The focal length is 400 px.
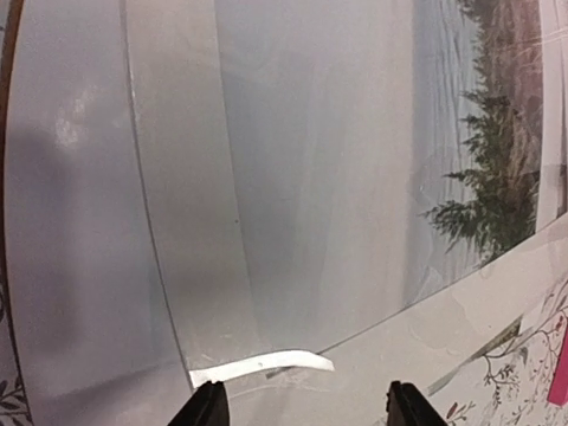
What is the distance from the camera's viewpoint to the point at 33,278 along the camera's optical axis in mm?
90

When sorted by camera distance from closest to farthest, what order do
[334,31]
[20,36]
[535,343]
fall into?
[20,36], [334,31], [535,343]

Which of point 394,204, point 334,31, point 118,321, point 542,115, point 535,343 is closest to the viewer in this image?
point 118,321

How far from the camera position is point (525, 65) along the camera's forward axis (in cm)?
19.4

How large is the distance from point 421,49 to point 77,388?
0.171m

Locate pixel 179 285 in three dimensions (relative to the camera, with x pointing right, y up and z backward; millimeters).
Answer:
(-30, -21, -111)

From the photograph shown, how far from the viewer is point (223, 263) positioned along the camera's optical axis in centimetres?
11.7

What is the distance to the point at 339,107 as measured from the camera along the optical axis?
0.130 metres

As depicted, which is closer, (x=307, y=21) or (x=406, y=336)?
(x=307, y=21)

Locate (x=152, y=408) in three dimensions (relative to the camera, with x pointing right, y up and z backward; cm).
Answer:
(-4.1, -6.1, -11.1)

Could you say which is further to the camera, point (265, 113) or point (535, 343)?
point (535, 343)

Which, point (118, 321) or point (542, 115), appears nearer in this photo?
point (118, 321)

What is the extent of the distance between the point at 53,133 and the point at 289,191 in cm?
7.1

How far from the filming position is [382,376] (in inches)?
6.34

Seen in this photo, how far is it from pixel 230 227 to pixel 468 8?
15.1 centimetres

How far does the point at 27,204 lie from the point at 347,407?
0.139 m

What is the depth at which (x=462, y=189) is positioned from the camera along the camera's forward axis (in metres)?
0.170

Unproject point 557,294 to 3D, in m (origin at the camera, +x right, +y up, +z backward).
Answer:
(0.220, -0.068, -0.270)

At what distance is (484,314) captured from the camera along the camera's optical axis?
7.61 inches

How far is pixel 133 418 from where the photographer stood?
108 millimetres

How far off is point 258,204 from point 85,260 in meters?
0.052

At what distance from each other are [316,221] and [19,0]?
0.111 metres

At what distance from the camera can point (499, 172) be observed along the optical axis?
18.7 centimetres
